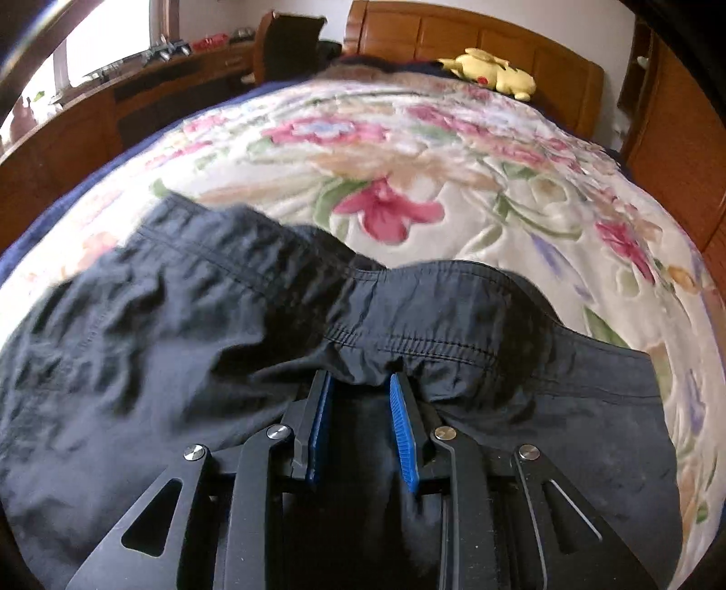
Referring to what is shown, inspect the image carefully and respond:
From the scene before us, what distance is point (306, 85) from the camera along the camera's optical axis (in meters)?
0.697

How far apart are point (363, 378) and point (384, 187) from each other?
198mm

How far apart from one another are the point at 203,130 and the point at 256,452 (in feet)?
1.943

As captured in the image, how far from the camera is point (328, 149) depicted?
1.002 feet

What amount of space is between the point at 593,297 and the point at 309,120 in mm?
474

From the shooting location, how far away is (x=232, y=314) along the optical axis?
0.411 feet

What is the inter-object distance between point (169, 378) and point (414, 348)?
11.4 centimetres

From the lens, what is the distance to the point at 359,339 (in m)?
0.128

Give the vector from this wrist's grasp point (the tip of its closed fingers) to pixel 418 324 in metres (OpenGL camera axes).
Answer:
(0.023, 0.030, 0.010)

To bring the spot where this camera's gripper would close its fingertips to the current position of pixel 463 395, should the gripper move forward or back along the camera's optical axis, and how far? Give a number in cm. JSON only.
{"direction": "back", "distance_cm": 2.2}

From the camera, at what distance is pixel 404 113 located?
0.476 m

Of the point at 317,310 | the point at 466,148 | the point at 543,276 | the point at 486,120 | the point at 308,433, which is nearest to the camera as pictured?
the point at 308,433

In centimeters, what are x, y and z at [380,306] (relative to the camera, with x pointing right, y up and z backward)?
(0.9, 0.2, -13.3)

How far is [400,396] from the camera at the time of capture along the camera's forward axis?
3.67 inches

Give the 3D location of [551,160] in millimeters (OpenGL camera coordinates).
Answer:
(403, 317, -430)

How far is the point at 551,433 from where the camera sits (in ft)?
0.346

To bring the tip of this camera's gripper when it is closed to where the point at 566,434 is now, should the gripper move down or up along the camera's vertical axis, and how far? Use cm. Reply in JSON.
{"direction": "down", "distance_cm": 2.7}

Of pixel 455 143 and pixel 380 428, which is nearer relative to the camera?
pixel 380 428

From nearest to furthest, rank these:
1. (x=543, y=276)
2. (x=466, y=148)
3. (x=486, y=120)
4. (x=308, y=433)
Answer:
(x=308, y=433) → (x=543, y=276) → (x=466, y=148) → (x=486, y=120)

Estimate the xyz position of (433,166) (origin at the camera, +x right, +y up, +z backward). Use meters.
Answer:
(0.086, 0.171, -0.295)

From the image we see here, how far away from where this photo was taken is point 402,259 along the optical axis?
0.618ft

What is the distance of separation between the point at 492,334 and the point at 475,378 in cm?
2.0

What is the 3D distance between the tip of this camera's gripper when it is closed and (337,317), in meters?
0.035

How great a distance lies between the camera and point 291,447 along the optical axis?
7.0 centimetres

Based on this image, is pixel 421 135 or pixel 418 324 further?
pixel 421 135

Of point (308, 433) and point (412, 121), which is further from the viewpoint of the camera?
point (412, 121)

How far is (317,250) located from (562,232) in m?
0.260
